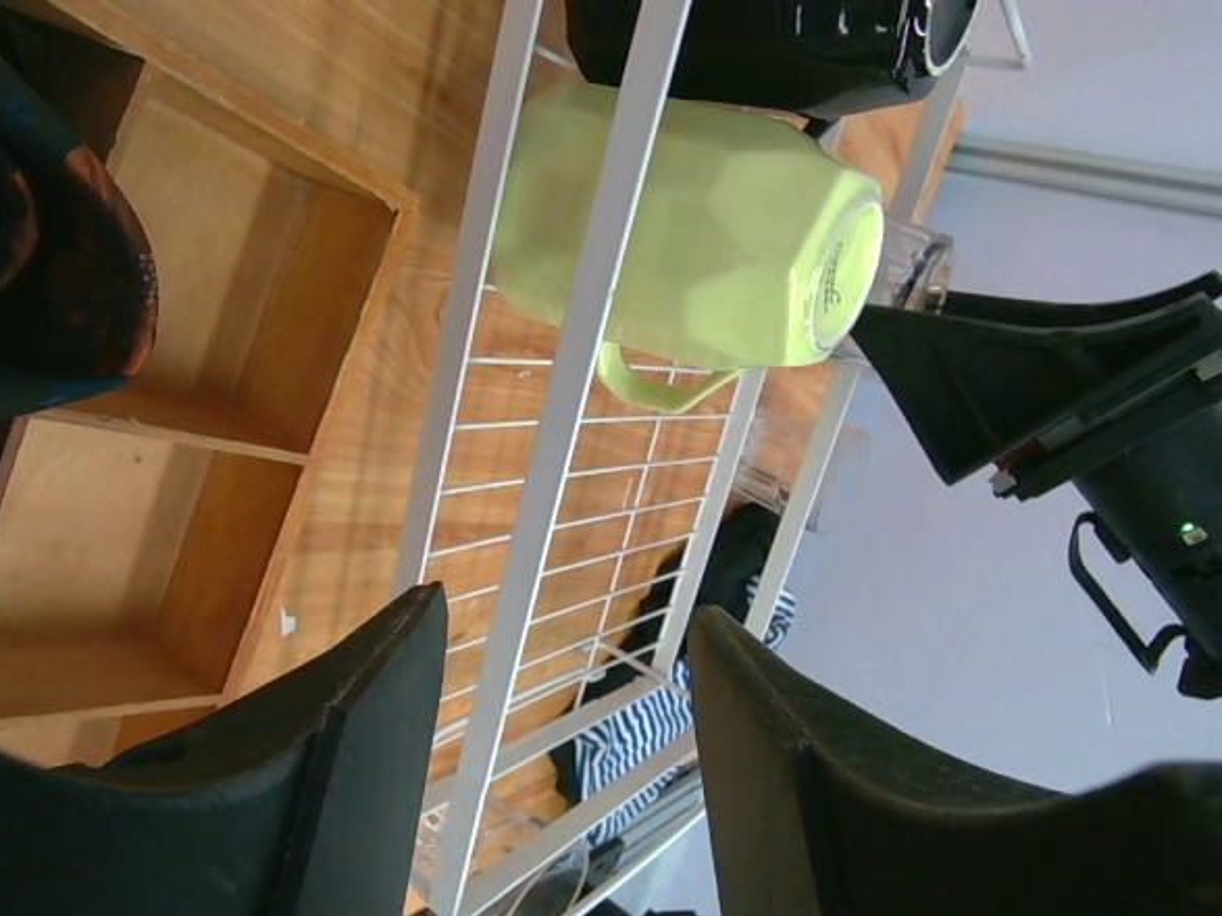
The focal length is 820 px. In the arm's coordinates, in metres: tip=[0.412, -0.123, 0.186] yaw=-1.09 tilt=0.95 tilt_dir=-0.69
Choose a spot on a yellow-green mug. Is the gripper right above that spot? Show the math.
Yellow-green mug: at (710, 227)
Going straight down, the gripper lands at: (177, 408)
Offset right in the image ≈ 0.117 m
Offset up in the image ≈ 0.042 m
Image right, in the arm's axes = (cos(yaw), sin(yaw)) = (cos(-1.09), sin(-1.09)) = (0.462, -0.887)
Image up, in the arm's axes = (-sin(yaw), cos(yaw)) = (0.887, 0.462)
Move = offset right × image right + offset up × image up = 0.117 × (0.462, -0.887) + 0.042 × (0.887, 0.462) = (0.091, -0.084) m
New position = tip + move = (0.412, -0.123) + (0.091, -0.084) = (0.503, -0.207) m
Length of the move = √(0.091² + (-0.084)²) = 0.124 m
Lined up (within 0.02 m)? 0.124 ≥ 0.02, so no
